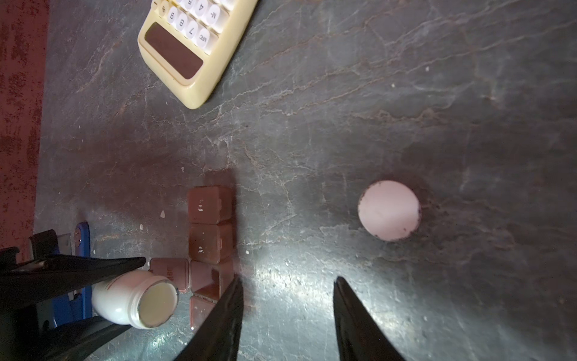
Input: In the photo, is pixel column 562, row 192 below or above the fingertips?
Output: above
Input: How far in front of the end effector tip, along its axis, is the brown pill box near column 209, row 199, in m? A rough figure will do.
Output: 0.08 m
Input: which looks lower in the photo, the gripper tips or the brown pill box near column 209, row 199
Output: the gripper tips
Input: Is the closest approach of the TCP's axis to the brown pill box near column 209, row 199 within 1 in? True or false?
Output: false
